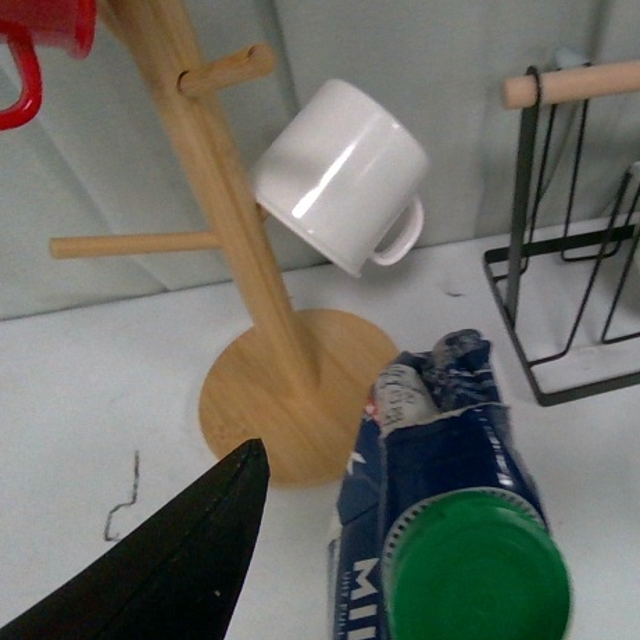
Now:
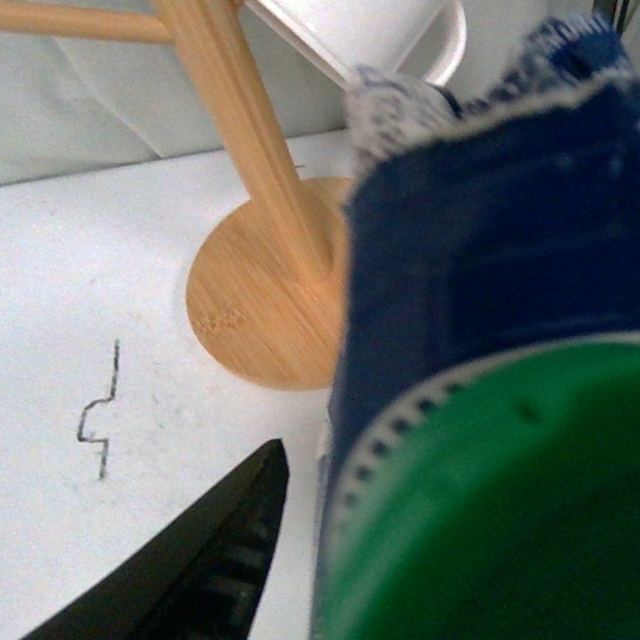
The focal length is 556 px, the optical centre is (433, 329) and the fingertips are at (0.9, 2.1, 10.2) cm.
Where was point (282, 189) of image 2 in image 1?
[285, 332]
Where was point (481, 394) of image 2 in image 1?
[430, 510]
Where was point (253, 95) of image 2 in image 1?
[270, 272]
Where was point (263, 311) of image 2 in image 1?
[263, 424]
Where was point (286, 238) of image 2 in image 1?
[286, 366]
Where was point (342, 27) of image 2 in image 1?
[334, 231]
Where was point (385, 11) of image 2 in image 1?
[365, 219]
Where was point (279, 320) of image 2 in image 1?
[277, 430]
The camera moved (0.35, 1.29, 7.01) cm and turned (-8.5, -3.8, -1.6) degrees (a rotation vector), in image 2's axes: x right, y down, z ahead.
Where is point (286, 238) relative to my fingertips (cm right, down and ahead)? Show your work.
Same point in image 1: (286, 366)
Lens distortion: small
Corrected for the turn = (286, 366) rotated by (8.5, 3.8, 1.6) degrees = (325, 280)
Shift in y = 280 - 238 = 42 px
Pixels from centre = 280 - 329 = -49 px
Depth = (focal length · move down - pixels from centre · move ahead) / shift = (556 · 1.29 - (-49) · 7.01) / 42 = (717.24 - (-343.49)) / 42 = 1060.73 / 42 = 25.3 cm
Right of the camera = (x - centre x) · depth / focal length = (286 - 433) · 25.3 / 556 = -6.7 cm
Down from the camera = (y - centre y) · depth / focal length = (238 - 329) · 25.3 / 556 = -4.1 cm
Offset = (right, down, depth) - fingertips = (-6.7, -4.1, 25.3) - (0.9, 2.1, 10.2) = (-7.6, -6.2, 15.1) cm
Is that point where the fingertips would close? no
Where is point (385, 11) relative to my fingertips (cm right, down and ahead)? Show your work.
Same point in image 1: (365, 219)
Lens distortion: small
Corrected for the turn = (365, 219) rotated by (8.5, 3.8, 1.6) degrees = (405, 129)
Shift in y = 129 - 11 = 118 px
Pixels from centre = 129 - 329 = -200 px
Depth = (focal length · move down - pixels from centre · move ahead) / shift = (556 · 1.29 - (-200) · 7.01) / 118 = (717.24 - (-1402)) / 118 = 2119.24 / 118 = 18.0 cm
Right of the camera = (x - centre x) · depth / focal length = (385 - 433) · 18.0 / 556 = -1.6 cm
Down from the camera = (y - centre y) · depth / focal length = (11 - 329) · 18.0 / 556 = -10.3 cm
Offset = (right, down, depth) - fingertips = (-1.6, -10.3, 18.0) - (0.9, 2.1, 10.2) = (-2.5, -12.4, 7.8) cm
Is that point where the fingertips would close? no
